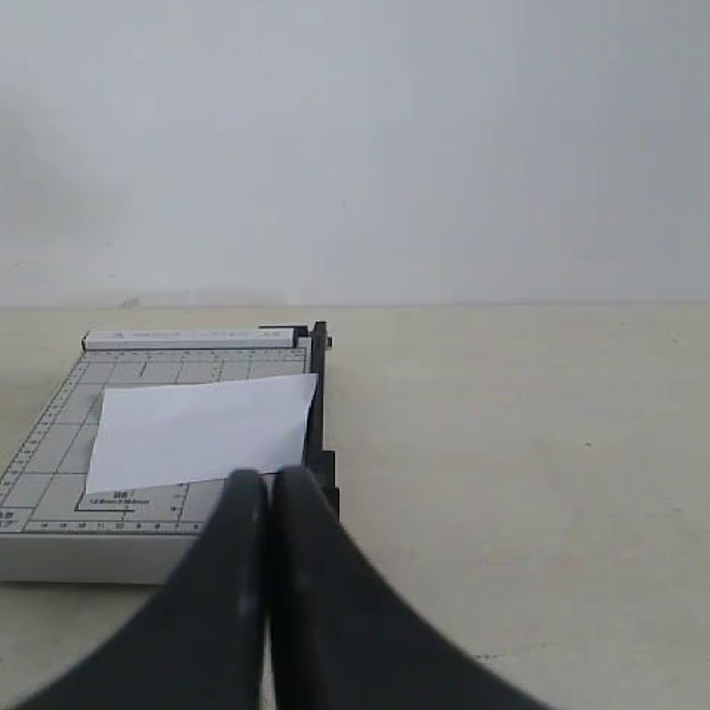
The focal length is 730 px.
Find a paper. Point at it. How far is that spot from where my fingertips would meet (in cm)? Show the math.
Where the fingertips would meet: pixel (269, 519), depth ≈ 12.0 cm
Paper: pixel (165, 436), depth ≈ 45.3 cm
Forward = object depth − fingertip depth = 45.3 − 12.0 = 33.3 cm
Right of the fingertips ≈ -6.6 cm
Down from the fingertips ≈ 3.7 cm
Straight-line distance = √(forward² + right² + down²) = √(33.3² + (-6.6)² + 3.7²) = 34.1 cm
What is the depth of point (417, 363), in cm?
59.5
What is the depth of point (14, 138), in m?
0.658
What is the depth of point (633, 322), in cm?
63.6
